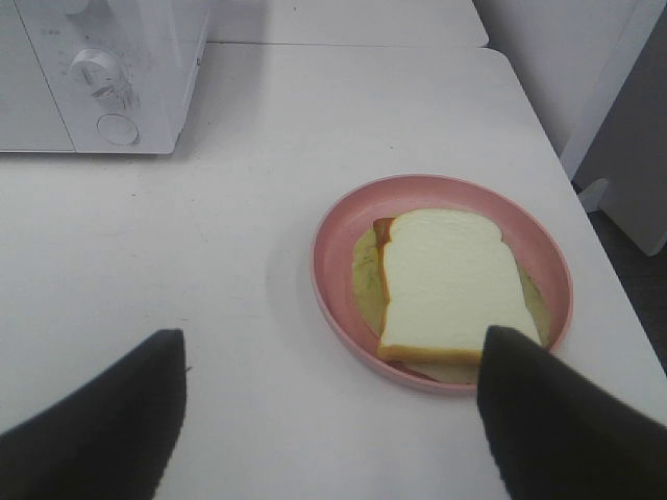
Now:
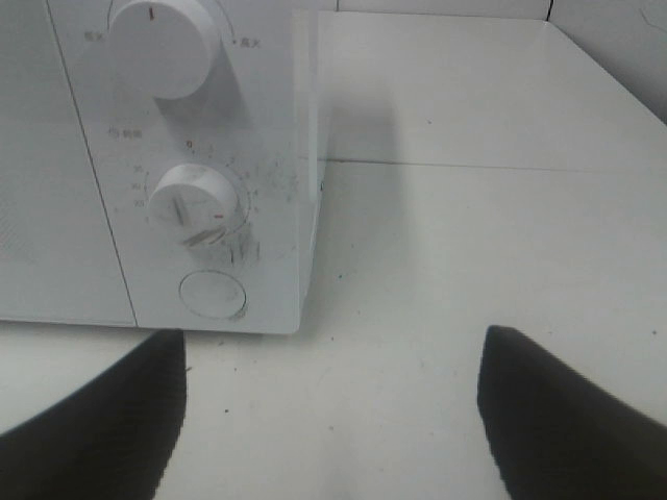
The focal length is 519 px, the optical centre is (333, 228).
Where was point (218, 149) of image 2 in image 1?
[104, 40]
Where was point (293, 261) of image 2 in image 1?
[161, 106]
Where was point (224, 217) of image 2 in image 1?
[112, 79]
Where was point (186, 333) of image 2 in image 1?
[107, 155]
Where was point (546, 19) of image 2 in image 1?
out of view
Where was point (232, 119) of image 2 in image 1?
[108, 22]
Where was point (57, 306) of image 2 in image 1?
[24, 141]
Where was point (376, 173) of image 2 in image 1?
[245, 51]
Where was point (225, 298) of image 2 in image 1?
[125, 131]
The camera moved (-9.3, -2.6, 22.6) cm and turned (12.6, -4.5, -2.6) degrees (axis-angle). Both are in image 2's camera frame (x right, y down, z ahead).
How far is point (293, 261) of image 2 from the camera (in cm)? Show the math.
Match in image 1: (161, 106)
Lens distortion: small
With the camera's turn undone = (161, 106) rotated by (-12.6, 4.5, 2.6) degrees = (212, 217)
Disparity in x = 212 - 293 = -81 px
Pixels from centre = 212 - 333 = -121 px
Depth = (focal length · move right - pixels from centre · move ahead) / disparity = (519 · (-9.3) - (-121) · 22.6) / (-81) = (-4826.7 - (-2734.6)) / (-81) = -2092.1 / (-81) = 25.8 cm
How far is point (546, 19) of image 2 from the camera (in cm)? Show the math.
Match in image 1: out of view, so can't triangulate
Depth by eye ≈ 100.8 cm
